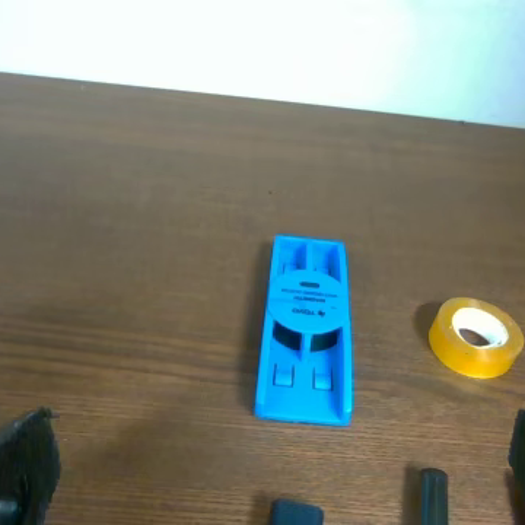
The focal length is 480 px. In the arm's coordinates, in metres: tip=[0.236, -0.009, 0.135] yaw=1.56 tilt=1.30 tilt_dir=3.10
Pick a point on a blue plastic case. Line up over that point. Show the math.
Blue plastic case: pixel (304, 371)
Spot straight below the gripper: below the picture
Offset right in the picture ≈ 0.023 m
Offset up in the picture ≈ 0.119 m
Picture right, in the arm's axes = (cos(yaw), sin(yaw)) = (cos(1.56), sin(1.56)) = (0.011, 1.000)
Picture up, in the arm's axes = (-sin(yaw), cos(yaw)) = (-1.000, 0.011)
Move = offset right × picture right + offset up × picture up = 0.023 × (0.011, 1.000) + 0.119 × (-1.000, 0.011) = (-0.119, 0.024) m
Target = tip + move = (0.236, -0.009) + (-0.119, 0.024) = (0.117, 0.015) m
Length of the move = √((-0.119)² + 0.024²) = 0.121 m
Lined up before the move (within 0.02 m)? 0.121 ≥ 0.02, so no
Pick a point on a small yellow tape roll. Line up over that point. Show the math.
Small yellow tape roll: pixel (483, 362)
Spot straight below the gripper: below the picture
Offset right in the picture ≈ 0.134 m
Offset up in the picture ≈ 0.131 m
Picture right, in the arm's axes = (cos(yaw), sin(yaw)) = (cos(1.56), sin(1.56)) = (0.011, 1.000)
Picture up, in the arm's axes = (-sin(yaw), cos(yaw)) = (-1.000, 0.011)
Move = offset right × picture right + offset up × picture up = 0.134 × (0.011, 1.000) + 0.131 × (-1.000, 0.011) = (-0.130, 0.135) m
Target = tip + move = (0.236, -0.009) + (-0.130, 0.135) = (0.106, 0.126) m
Length of the move = √((-0.130)² + 0.135²) = 0.187 m
Lined up before the move (within 0.02 m)? 0.187 ≥ 0.02, so no
